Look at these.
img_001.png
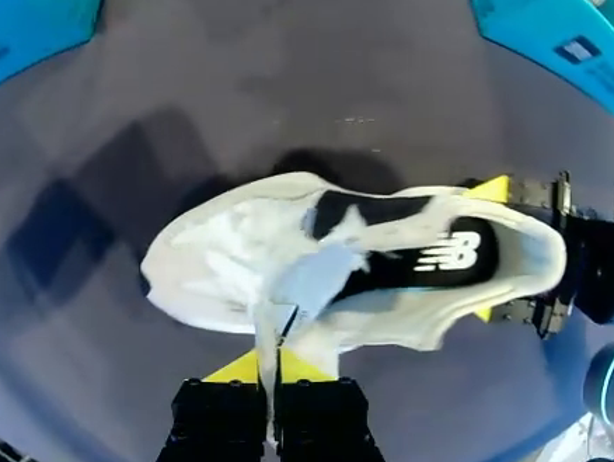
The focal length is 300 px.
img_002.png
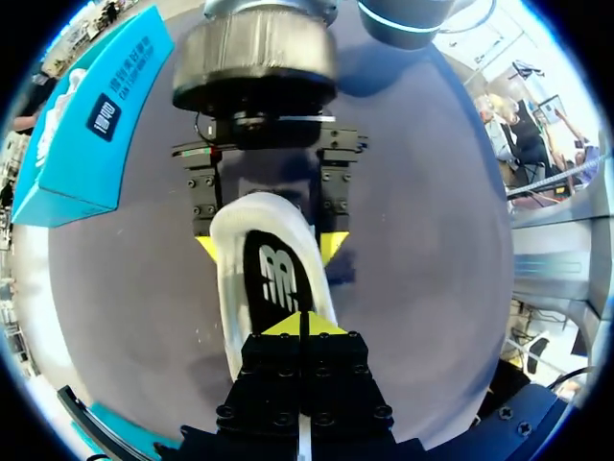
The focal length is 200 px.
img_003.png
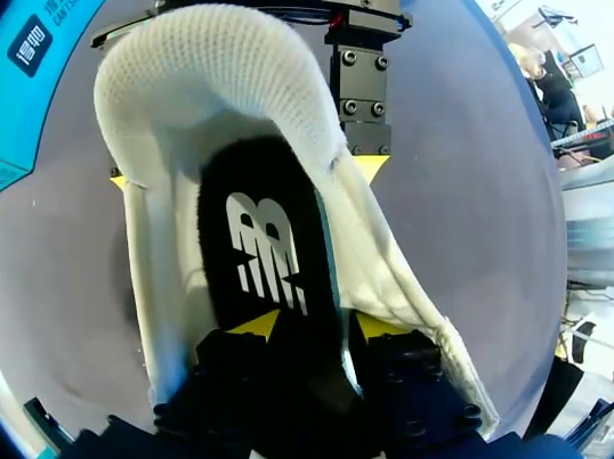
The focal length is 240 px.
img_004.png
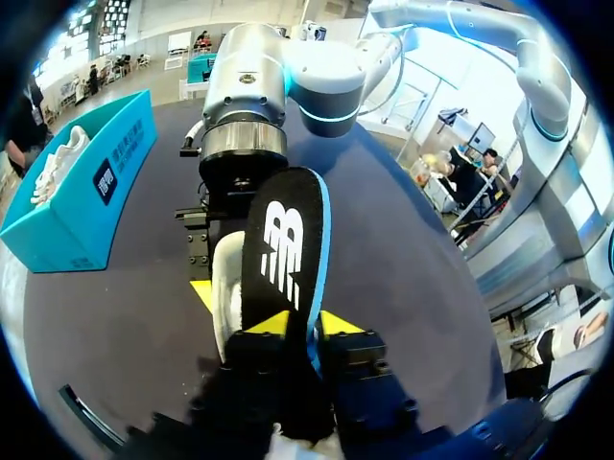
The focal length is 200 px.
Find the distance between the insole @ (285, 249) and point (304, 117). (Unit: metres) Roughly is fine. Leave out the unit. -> 0.26
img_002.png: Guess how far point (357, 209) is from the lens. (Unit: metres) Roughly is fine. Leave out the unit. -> 0.21
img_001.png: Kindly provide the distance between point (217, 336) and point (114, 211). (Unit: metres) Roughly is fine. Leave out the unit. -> 0.14
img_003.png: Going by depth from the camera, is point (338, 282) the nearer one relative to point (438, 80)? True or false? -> true
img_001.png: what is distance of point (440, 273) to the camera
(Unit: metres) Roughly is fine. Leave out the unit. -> 0.21
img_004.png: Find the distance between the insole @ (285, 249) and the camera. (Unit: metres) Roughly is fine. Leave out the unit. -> 0.11
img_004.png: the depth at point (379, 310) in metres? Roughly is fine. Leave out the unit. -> 0.25
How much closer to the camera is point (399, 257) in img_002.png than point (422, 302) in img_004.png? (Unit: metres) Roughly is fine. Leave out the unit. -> 0.06
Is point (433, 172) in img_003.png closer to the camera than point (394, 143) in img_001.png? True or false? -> true
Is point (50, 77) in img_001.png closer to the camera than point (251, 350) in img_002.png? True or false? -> false
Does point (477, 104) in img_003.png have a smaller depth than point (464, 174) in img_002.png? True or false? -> true
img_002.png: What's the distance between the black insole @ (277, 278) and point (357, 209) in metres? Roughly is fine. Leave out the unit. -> 0.11
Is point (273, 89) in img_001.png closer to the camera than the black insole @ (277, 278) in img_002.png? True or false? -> false
